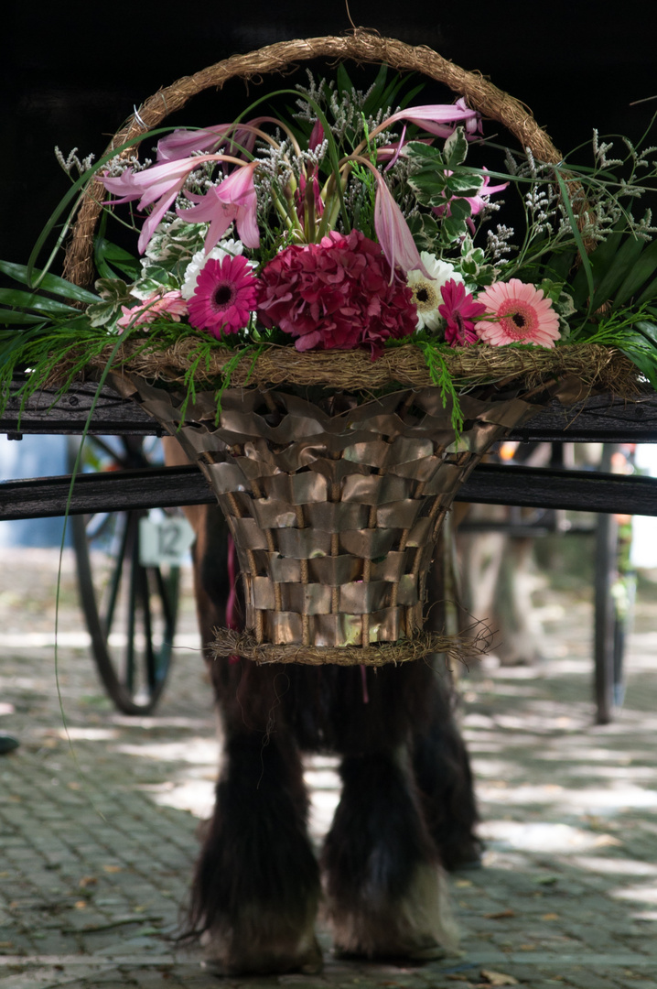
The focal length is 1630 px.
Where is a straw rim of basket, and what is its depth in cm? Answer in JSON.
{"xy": [380, 372], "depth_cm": 154.7}
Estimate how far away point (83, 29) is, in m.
1.803
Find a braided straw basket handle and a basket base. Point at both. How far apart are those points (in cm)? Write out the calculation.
Braided straw basket handle: pixel (282, 60), depth: about 172.4 cm
Basket base: pixel (354, 654), depth: about 164.5 cm
Difference across the image: about 62.6 cm
Depth difference = 172.4 - 164.5 = 7.9 cm
Straight-line distance = sqrt(difference across the image^2 + depth difference^2) = sqrt(62.6^2 + 7.9^2) = 63.1 cm
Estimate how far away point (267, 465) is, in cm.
162.9
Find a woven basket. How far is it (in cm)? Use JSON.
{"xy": [337, 446], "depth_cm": 160.5}
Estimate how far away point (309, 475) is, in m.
1.624
